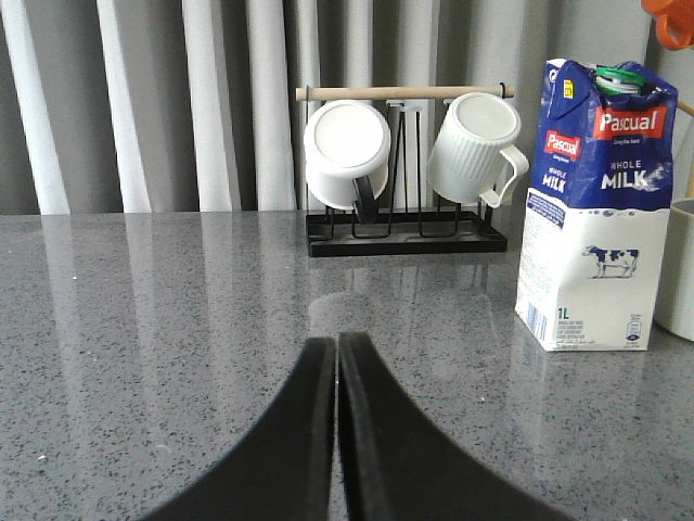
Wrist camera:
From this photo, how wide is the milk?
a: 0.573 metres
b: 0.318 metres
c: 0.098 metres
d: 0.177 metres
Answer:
c
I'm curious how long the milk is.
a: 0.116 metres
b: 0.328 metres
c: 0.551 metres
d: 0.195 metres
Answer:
d
